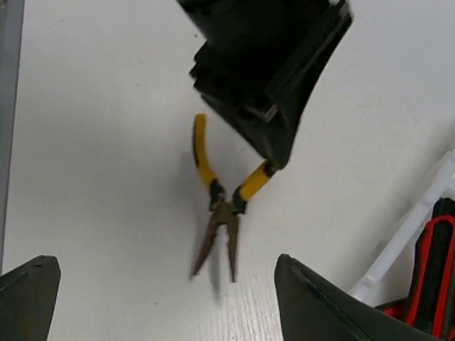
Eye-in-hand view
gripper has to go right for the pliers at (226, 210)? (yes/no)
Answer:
yes
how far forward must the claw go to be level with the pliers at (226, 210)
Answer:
approximately 0.192 m
